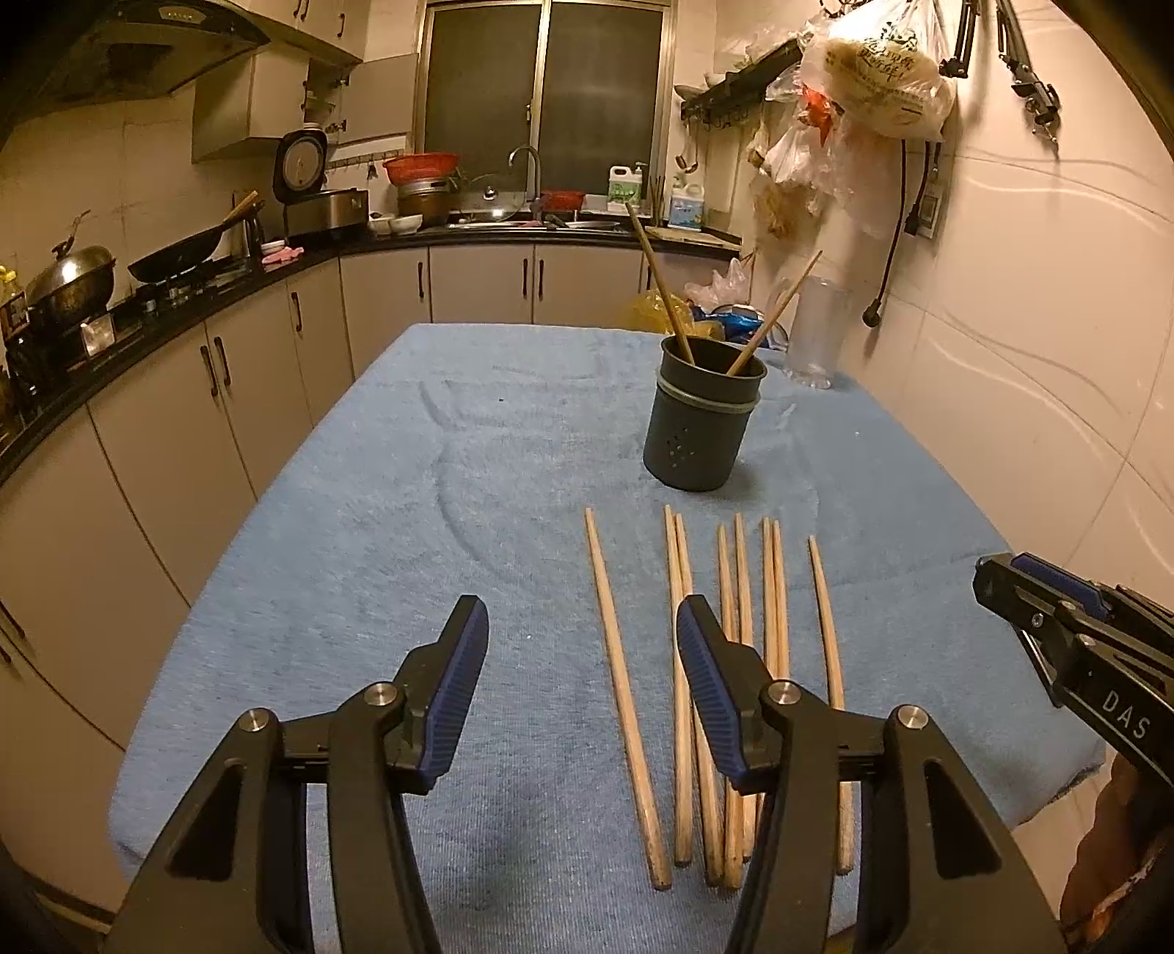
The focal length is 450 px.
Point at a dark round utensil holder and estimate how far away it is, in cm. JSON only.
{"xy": [703, 409], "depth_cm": 30.0}
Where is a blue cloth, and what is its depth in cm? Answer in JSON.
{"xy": [454, 472], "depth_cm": 33.6}
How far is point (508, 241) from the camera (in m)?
1.319
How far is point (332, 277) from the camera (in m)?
1.269
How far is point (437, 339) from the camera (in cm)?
57.5
